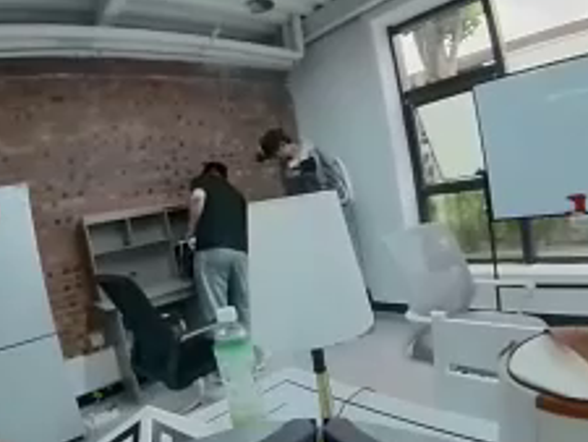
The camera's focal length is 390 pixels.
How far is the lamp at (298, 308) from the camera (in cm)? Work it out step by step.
Actual span ≈ 13.7 cm
Edges: (252, 316), (366, 299)
Apparent span = sqrt((366 - 252)^2 + (316 - 299)^2) = 115 px
Depth = focal length * actual span / apparent span = 390 * 13.7 / 115 = 46.5 cm
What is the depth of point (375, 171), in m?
3.427
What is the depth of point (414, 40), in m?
3.163
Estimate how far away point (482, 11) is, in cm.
271.7
